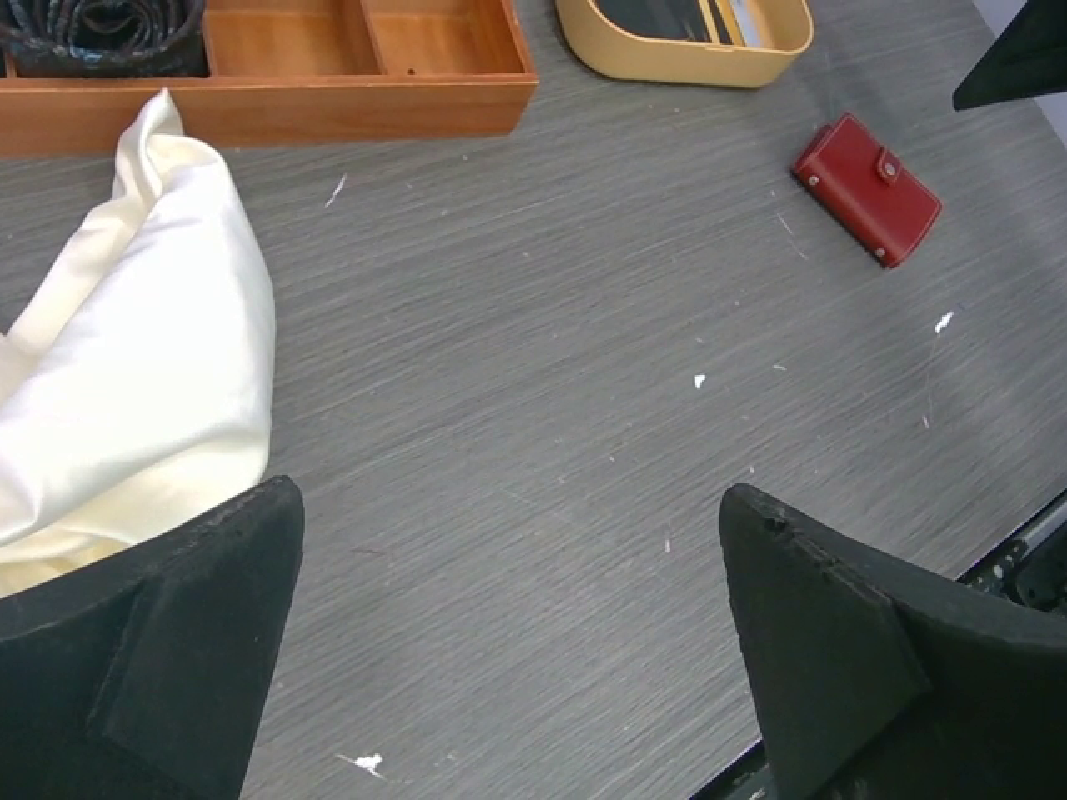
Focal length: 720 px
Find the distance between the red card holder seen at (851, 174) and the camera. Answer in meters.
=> 0.519
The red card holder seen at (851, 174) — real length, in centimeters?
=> 10.8
